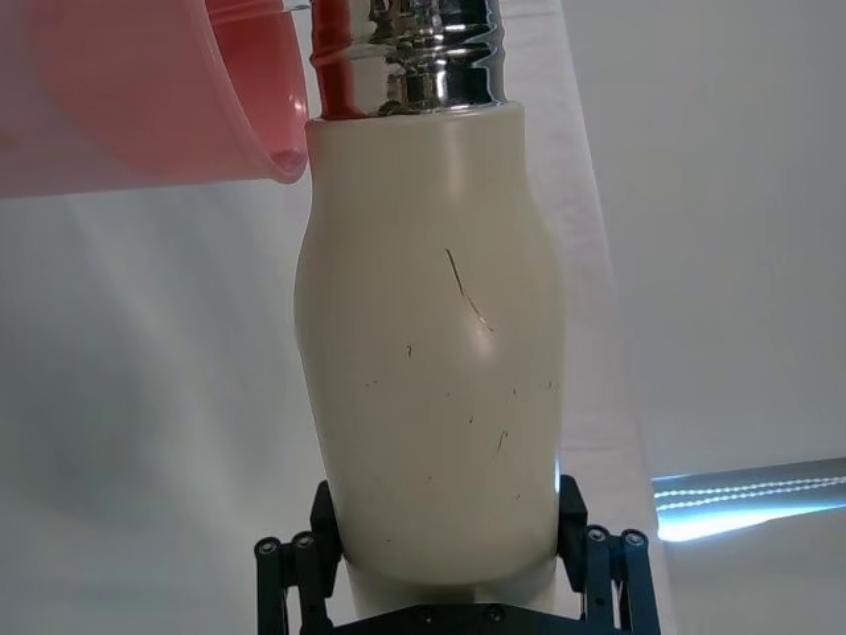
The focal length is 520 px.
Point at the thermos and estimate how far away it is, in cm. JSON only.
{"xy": [430, 359], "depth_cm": 10.9}
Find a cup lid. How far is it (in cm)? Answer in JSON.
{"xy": [160, 93], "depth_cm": 8.7}
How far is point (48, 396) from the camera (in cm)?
14.2
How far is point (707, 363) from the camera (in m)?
0.719
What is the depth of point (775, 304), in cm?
71.0
